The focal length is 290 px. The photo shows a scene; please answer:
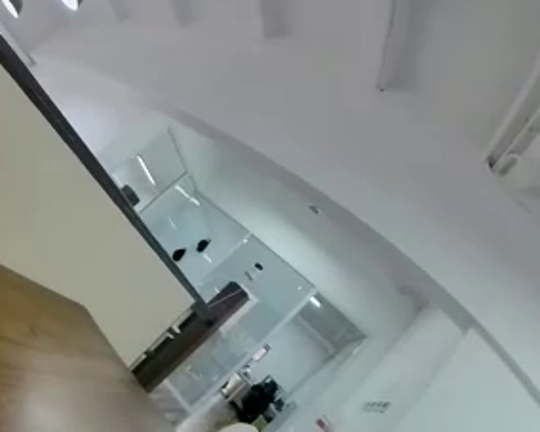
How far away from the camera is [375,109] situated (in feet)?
8.641

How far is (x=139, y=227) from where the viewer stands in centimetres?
69.4

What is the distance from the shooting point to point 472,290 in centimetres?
167.8

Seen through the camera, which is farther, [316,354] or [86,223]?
[316,354]

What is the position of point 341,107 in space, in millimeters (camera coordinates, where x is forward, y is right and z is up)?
(2672, 631, 969)

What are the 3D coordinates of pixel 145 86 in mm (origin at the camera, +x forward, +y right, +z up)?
(3273, -1369, 1592)

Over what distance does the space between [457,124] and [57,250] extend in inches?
117.82

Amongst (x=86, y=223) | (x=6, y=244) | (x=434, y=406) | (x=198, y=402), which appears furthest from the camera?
(x=198, y=402)

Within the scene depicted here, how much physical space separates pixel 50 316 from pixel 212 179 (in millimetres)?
4222

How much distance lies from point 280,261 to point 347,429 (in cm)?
244.9

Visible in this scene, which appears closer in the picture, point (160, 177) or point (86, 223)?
point (86, 223)

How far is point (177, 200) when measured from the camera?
4.653 meters

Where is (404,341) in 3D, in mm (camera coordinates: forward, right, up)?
(2958, 1567, -1305)

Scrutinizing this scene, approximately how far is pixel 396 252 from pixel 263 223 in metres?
2.504

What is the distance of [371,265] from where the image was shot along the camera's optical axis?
3760 millimetres

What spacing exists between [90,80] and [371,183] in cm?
387.0

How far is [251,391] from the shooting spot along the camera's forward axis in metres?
4.065

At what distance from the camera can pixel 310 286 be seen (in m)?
3.820

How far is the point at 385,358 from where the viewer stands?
2.960 meters

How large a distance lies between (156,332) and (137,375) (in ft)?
2.021

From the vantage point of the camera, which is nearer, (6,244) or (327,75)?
(6,244)

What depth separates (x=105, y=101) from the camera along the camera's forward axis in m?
3.439

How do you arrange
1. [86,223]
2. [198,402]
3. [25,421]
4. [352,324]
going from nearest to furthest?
[25,421]
[86,223]
[198,402]
[352,324]
